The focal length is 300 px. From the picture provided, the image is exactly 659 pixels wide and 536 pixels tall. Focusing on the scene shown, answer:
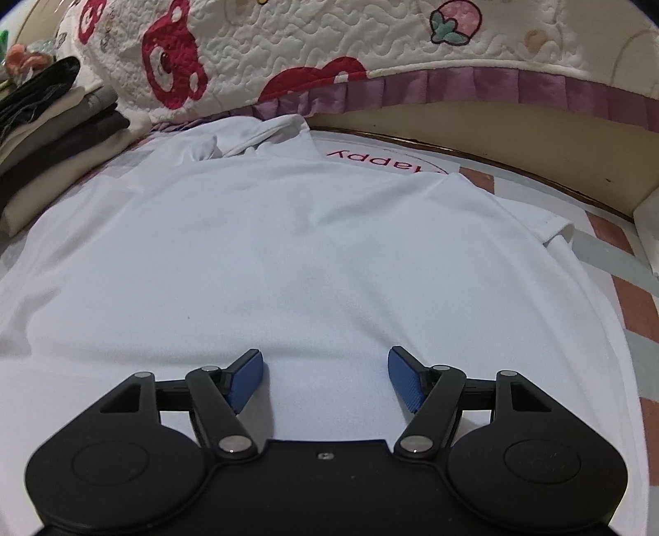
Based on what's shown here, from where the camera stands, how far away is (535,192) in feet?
0.99

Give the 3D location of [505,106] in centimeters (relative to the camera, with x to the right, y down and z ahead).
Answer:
(22.5, -22.3, 28.7)

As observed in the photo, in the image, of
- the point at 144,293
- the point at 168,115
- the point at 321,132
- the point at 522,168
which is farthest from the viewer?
the point at 168,115

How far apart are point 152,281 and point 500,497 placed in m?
0.24

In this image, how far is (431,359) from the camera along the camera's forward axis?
15.8 centimetres

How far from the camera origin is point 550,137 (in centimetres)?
28.2

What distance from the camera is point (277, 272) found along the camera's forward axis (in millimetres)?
210

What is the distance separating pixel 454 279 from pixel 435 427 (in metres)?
0.16

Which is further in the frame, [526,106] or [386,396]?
[526,106]

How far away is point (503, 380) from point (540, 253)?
164mm

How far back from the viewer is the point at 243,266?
21.5 centimetres

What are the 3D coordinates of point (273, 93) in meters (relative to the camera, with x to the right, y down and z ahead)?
(-0.082, -0.309, 0.422)

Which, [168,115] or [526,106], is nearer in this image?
[526,106]

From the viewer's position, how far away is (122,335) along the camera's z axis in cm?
17.3

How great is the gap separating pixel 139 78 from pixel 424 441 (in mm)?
821

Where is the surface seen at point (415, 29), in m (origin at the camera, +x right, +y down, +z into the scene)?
(0.113, -0.320, 0.274)

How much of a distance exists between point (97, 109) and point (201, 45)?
0.23 meters

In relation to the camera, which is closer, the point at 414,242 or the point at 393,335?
the point at 393,335

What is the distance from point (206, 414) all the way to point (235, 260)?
16.4cm

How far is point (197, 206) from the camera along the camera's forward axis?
26.8 cm

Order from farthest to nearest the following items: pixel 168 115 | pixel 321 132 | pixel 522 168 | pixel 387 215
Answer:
1. pixel 168 115
2. pixel 321 132
3. pixel 522 168
4. pixel 387 215

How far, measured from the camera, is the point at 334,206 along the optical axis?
25.5cm

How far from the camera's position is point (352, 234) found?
0.23 metres
